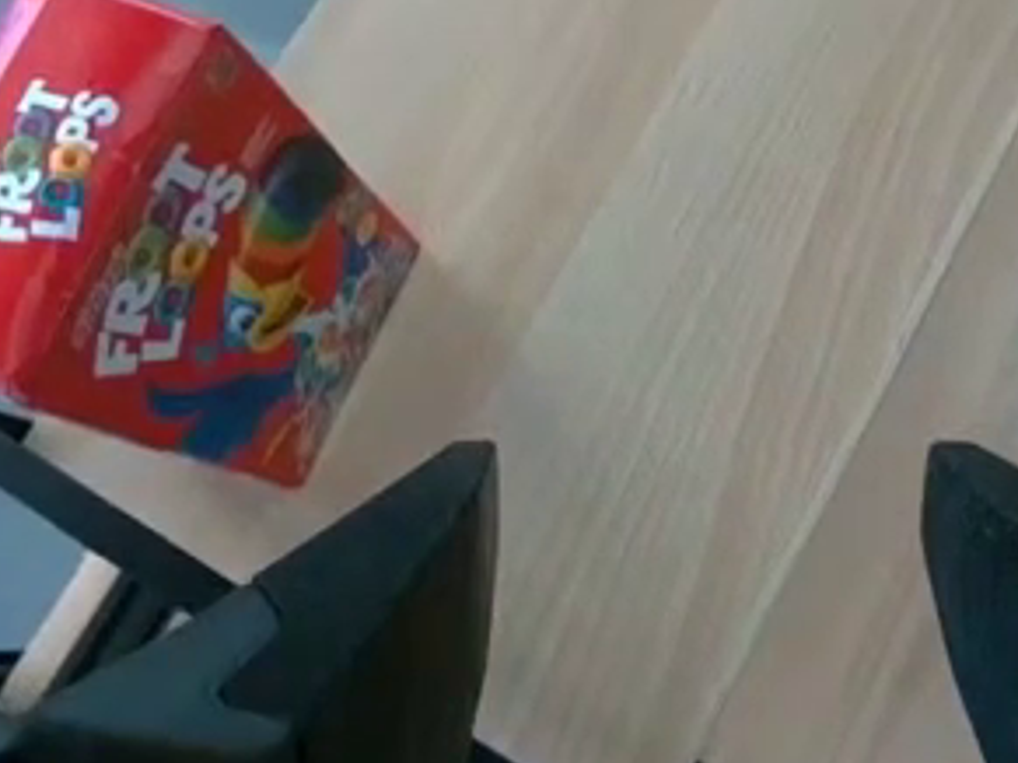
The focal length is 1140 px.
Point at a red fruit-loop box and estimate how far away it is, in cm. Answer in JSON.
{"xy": [134, 236], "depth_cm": 19.5}
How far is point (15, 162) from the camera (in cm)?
18.5
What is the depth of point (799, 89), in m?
0.306
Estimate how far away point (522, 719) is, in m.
0.268
